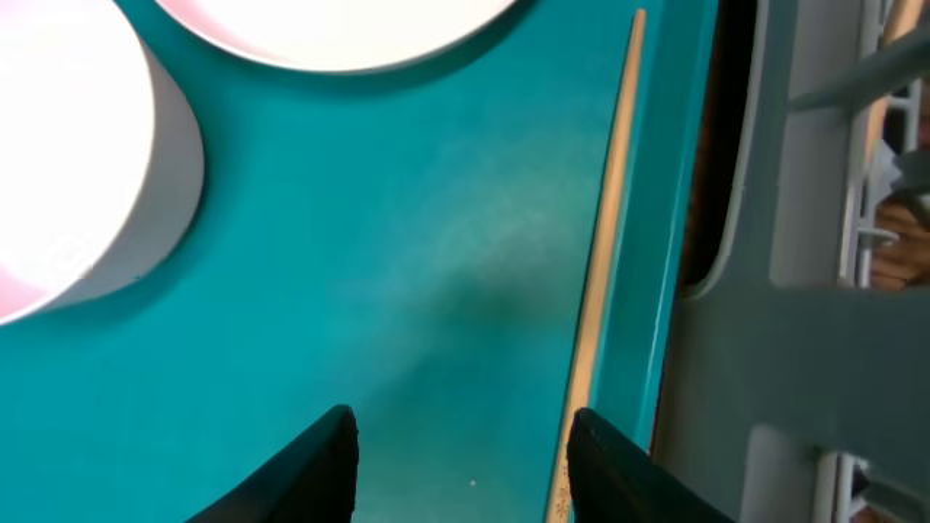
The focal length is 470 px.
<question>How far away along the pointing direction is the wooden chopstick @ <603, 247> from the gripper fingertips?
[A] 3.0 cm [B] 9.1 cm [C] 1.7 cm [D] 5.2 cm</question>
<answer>B</answer>
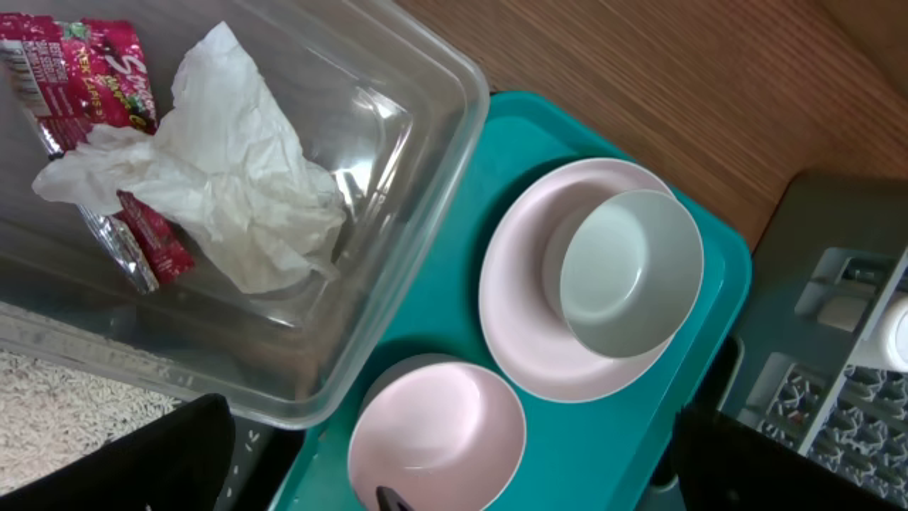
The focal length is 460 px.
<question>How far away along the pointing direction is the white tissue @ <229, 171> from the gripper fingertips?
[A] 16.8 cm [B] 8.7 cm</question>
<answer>A</answer>
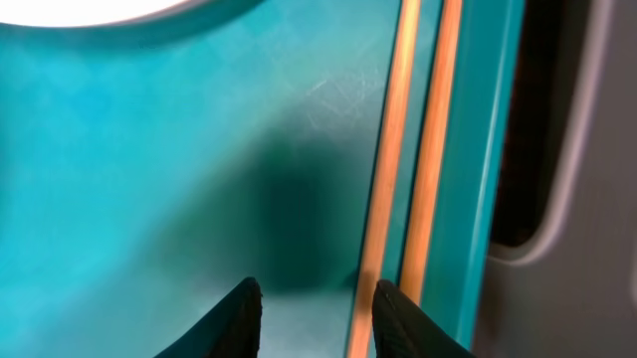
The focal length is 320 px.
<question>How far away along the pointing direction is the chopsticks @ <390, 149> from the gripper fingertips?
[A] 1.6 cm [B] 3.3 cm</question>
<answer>B</answer>
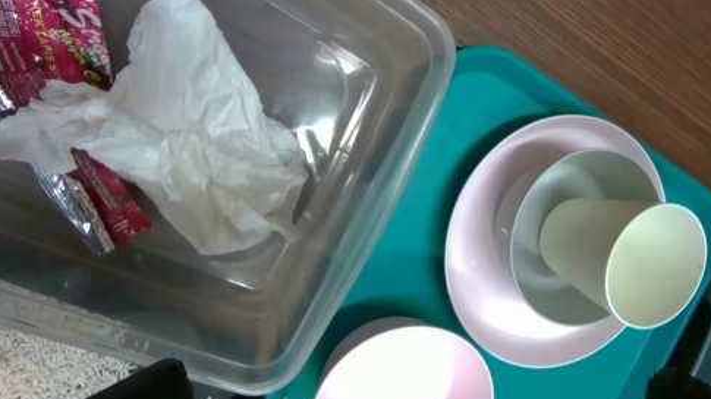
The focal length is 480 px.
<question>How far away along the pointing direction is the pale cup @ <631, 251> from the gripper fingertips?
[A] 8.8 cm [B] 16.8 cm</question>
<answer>B</answer>
